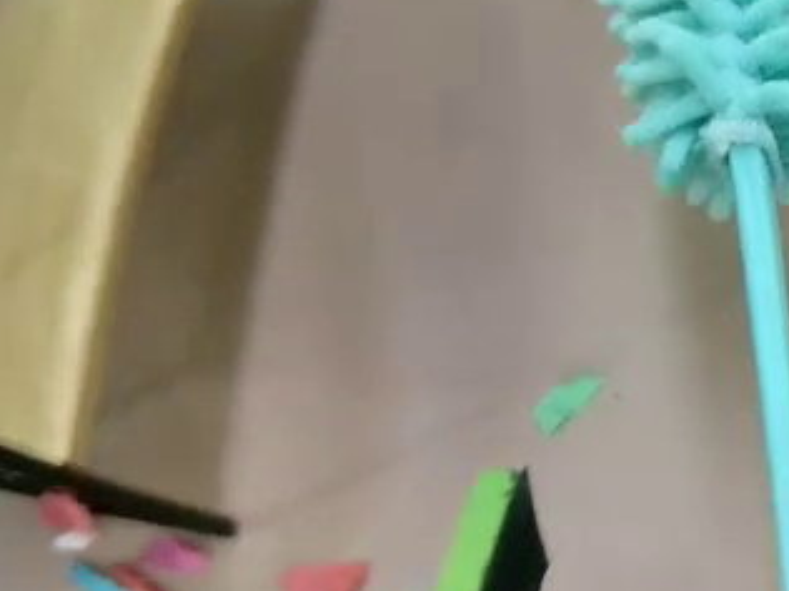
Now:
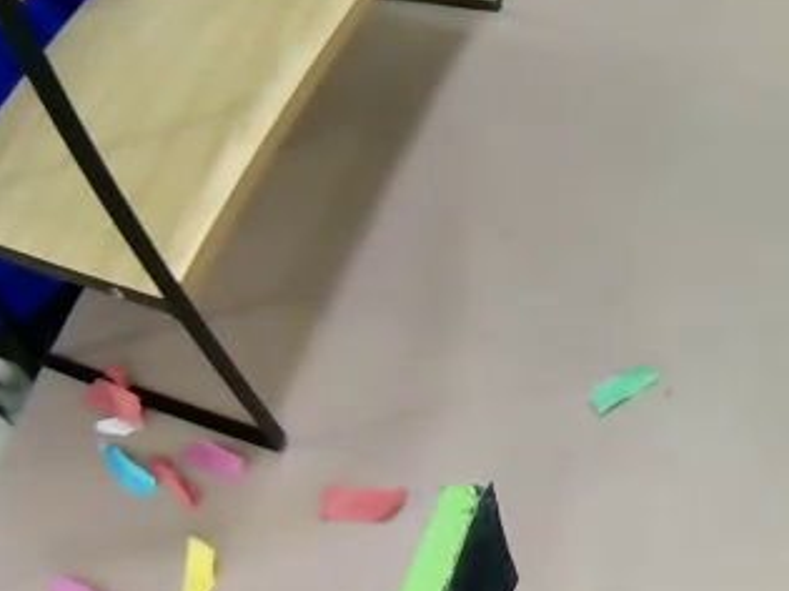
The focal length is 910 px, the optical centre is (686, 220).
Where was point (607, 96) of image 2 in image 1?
[492, 39]
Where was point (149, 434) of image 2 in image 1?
[106, 542]
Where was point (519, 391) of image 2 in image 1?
[459, 425]
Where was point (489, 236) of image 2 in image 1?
[391, 244]
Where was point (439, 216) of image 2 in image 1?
[334, 231]
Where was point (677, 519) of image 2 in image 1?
[652, 539]
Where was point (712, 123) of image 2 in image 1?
[616, 50]
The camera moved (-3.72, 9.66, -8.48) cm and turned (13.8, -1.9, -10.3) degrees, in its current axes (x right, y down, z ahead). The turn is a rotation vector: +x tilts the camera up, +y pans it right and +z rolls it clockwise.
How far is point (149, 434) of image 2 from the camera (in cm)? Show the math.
Match in image 1: (106, 542)
Lens distortion: too large to triangulate
Depth ≈ 48.6 cm
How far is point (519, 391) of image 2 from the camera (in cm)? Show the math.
Match in image 1: (459, 425)
Lens distortion: too large to triangulate
Depth ≈ 52.5 cm
